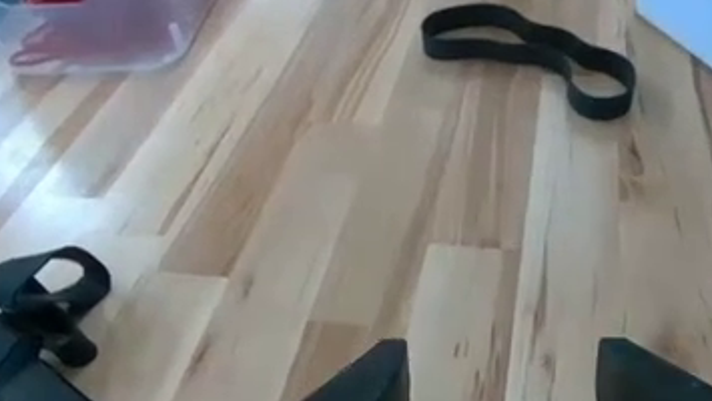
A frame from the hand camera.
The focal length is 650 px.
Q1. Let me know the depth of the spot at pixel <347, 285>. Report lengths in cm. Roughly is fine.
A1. 29 centimetres.

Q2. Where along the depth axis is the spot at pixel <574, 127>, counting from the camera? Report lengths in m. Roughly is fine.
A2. 0.35 metres.

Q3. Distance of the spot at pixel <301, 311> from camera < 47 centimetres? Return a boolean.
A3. True

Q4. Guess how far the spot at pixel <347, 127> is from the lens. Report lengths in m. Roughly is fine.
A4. 0.38 metres.

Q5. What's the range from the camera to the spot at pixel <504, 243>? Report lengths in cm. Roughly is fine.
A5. 30 centimetres.

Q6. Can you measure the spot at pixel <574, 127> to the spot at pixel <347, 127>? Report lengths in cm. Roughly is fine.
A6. 13 centimetres.

